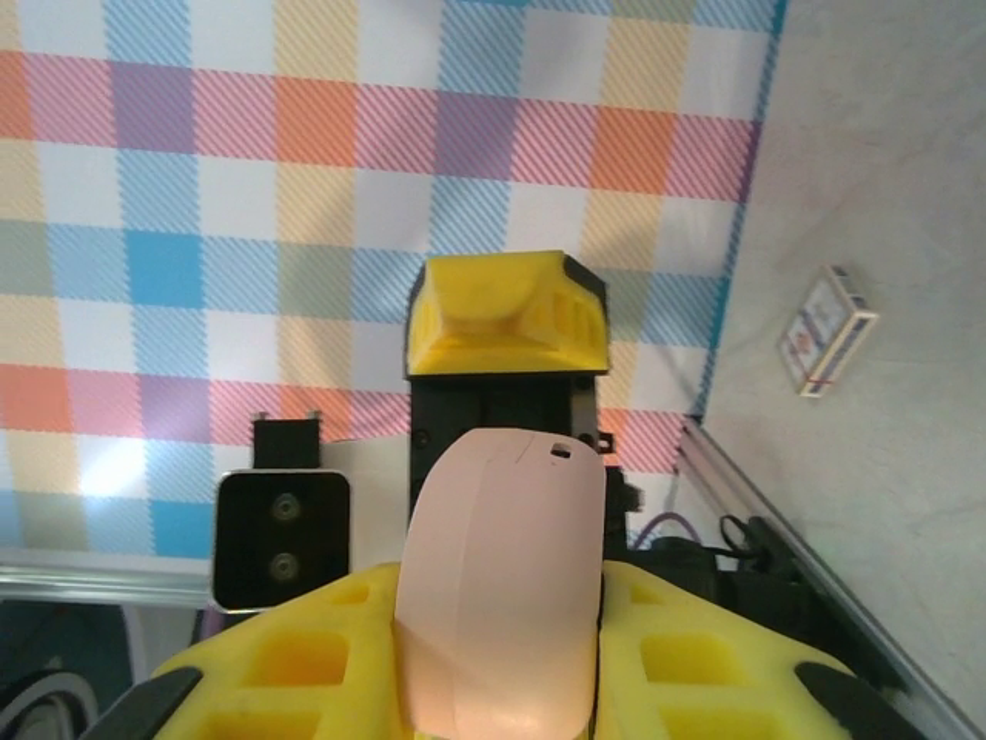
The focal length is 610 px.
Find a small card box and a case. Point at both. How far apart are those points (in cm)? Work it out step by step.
Small card box: at (828, 329), depth ≈ 44.8 cm
Case: at (501, 586), depth ≈ 7.5 cm
Offset in the image plane ≈ 26.0 cm
Depth offset = 44.8 - 7.5 = 37.3 cm
Total distance = √(offset in the image plane² + depth offset²) = √(26.0² + 37.3²) = 45.5 cm
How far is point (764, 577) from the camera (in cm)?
47.1
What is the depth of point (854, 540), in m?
0.429
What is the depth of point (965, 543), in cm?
33.8
